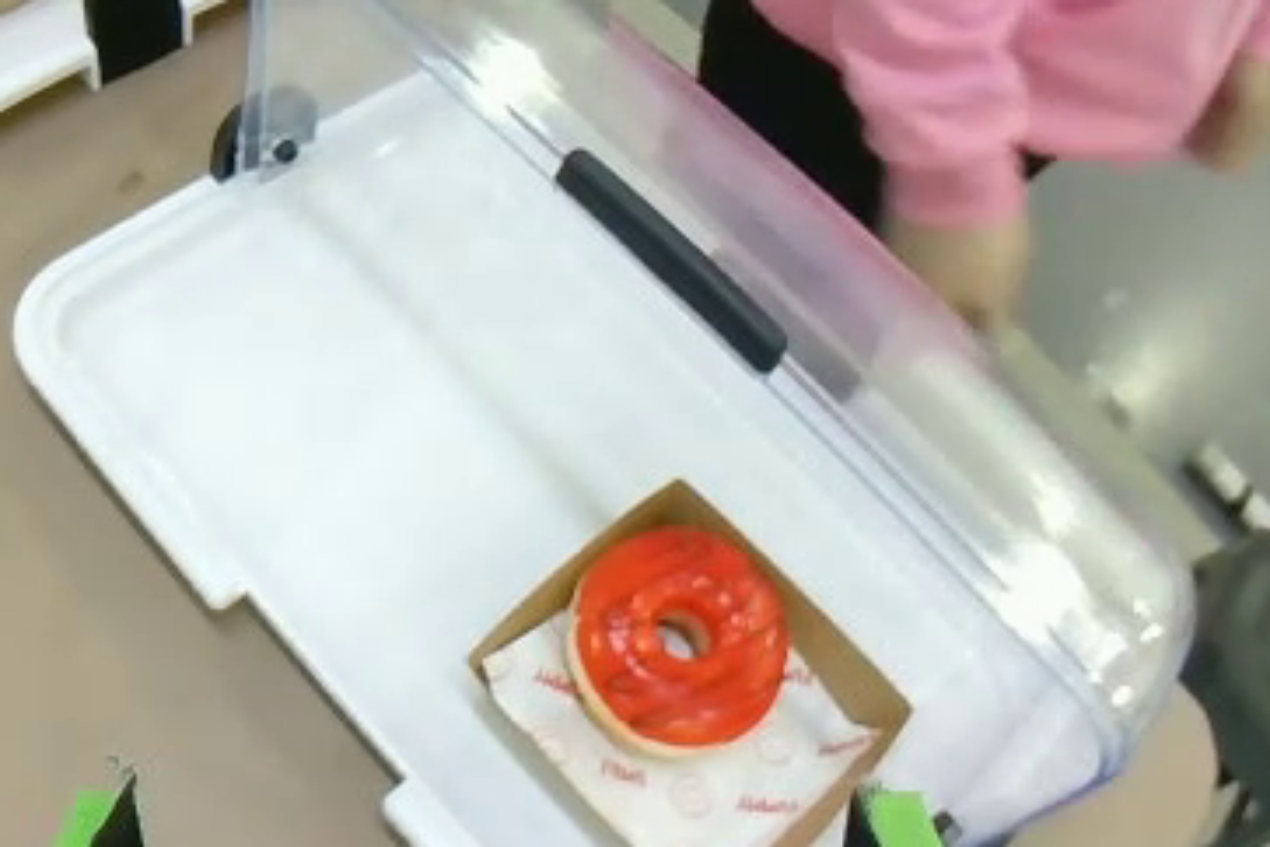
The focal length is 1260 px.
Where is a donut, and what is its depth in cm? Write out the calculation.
Position in the image: (673, 614)
Opposite edges: (659, 528), (693, 750)
Size in the image = sqrt((693 - 659)**2 + (750 - 528)**2) = 225 px
Physical size ~ 9.2 cm
Depth = focal length * physical size / size in the image = 1260 * 9.2 / 225 = 51.5 cm
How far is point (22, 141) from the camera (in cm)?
60.6
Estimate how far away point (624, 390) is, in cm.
58.5
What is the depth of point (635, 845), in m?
0.470
